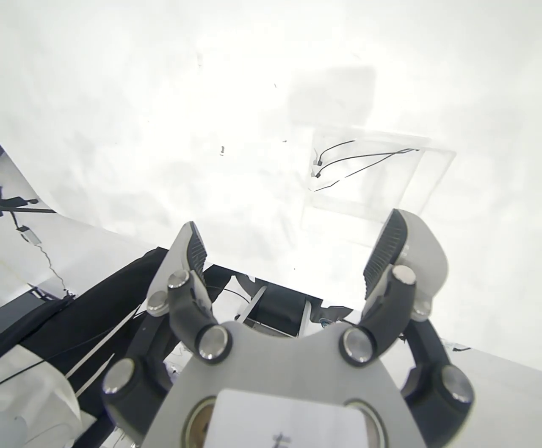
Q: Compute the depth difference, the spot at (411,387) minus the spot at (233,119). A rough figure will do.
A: -129 mm
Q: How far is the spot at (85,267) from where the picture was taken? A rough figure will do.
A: 2292 mm
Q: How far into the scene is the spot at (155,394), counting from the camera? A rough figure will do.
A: 57 mm
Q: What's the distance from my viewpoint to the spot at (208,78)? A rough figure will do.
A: 180 mm
